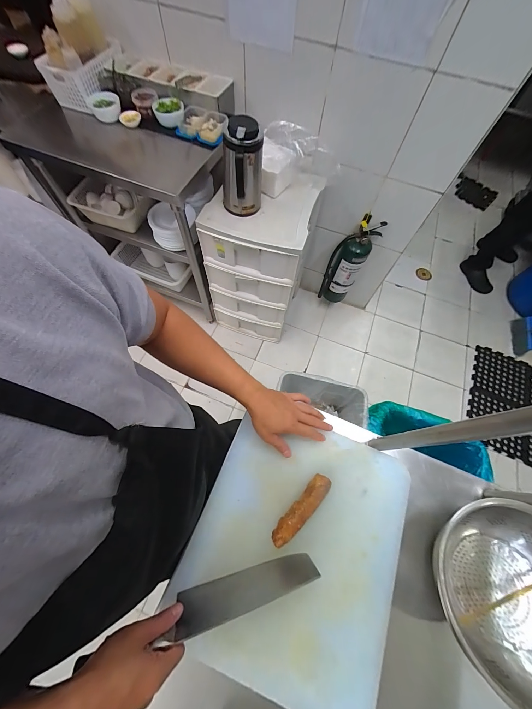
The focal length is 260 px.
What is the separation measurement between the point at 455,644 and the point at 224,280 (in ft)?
4.17

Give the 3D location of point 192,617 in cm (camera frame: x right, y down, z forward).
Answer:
(-10.2, 36.5, 36.0)

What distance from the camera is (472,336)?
1716 millimetres

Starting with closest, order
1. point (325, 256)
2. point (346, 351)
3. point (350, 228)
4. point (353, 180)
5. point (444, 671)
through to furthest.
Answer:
point (444, 671)
point (353, 180)
point (350, 228)
point (325, 256)
point (346, 351)

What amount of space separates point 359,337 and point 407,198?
79.4 cm

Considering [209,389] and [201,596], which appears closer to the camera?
[201,596]

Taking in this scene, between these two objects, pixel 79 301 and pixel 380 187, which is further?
pixel 380 187

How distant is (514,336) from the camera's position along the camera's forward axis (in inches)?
66.94

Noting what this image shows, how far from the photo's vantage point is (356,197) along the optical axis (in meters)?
1.12

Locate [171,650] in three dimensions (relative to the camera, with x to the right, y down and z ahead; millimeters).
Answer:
(-118, 371, 324)

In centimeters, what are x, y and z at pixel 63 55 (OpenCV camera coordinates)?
(-65.9, -97.4, 84.3)

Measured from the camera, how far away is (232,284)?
1.23m

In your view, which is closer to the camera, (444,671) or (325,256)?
(444,671)

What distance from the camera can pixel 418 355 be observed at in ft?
6.32

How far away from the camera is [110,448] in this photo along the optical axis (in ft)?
0.74

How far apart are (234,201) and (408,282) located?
1448 millimetres

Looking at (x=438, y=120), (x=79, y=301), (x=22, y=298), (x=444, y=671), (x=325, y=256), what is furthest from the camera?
(x=325, y=256)

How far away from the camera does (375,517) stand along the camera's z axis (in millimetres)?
462

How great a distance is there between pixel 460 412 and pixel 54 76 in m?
2.29

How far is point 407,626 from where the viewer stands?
19.08 inches

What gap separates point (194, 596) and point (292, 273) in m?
0.98

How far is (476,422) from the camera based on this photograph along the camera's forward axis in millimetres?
295

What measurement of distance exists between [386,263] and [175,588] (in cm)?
150.5
